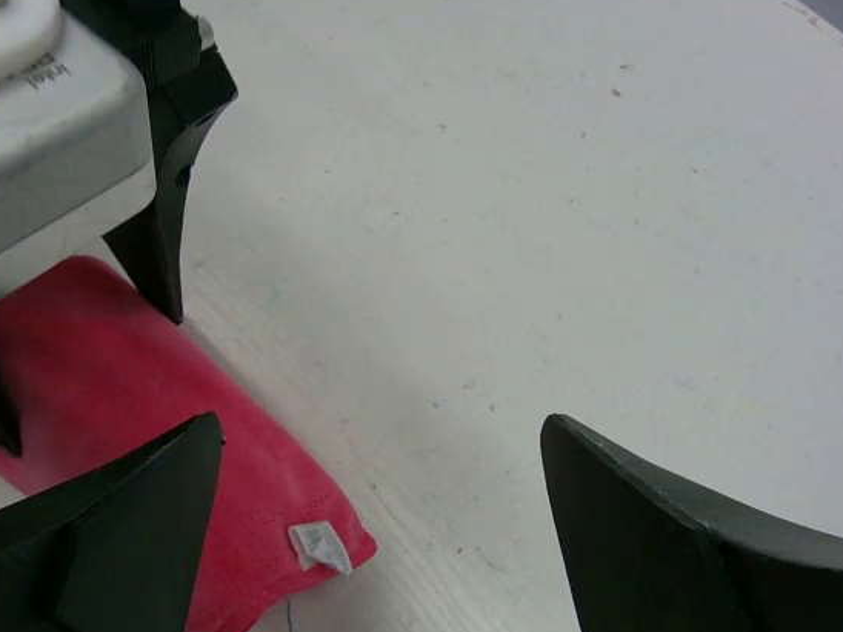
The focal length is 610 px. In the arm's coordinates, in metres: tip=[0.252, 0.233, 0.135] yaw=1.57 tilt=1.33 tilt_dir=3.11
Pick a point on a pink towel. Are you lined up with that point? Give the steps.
Pink towel: at (99, 371)
Going straight down, the gripper lands at: (351, 498)
Error right in the image ≈ -0.086 m
Error up in the image ≈ 0.033 m
Image right, in the arm's axes = (cos(yaw), sin(yaw)) = (cos(1.57), sin(1.57)) = (0.001, 1.000)
Image up, in the arm's axes = (-sin(yaw), cos(yaw)) = (-1.000, 0.001)
Move = error right · image right + error up · image up = -0.086 · (0.001, 1.000) + 0.033 · (-1.000, 0.001) = (-0.033, -0.086) m
New position = tip + move = (0.252, 0.233) + (-0.033, -0.086) = (0.219, 0.147) m
Distance to move = √((-0.033)² + (-0.086)²) = 0.092 m
Lined up (within 0.02 m)? 0.092 ≥ 0.02, so no
